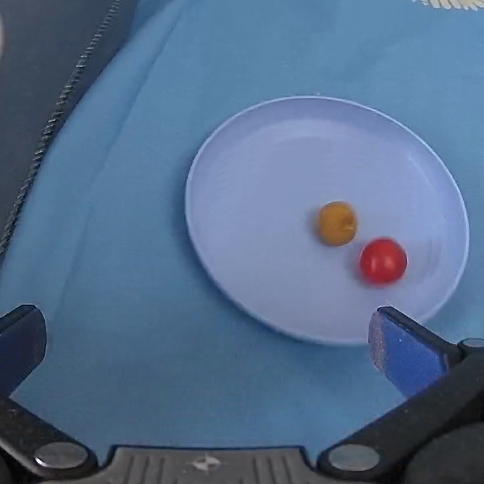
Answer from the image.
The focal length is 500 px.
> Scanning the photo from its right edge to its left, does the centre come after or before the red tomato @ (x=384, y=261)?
after
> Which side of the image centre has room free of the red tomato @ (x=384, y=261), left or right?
left
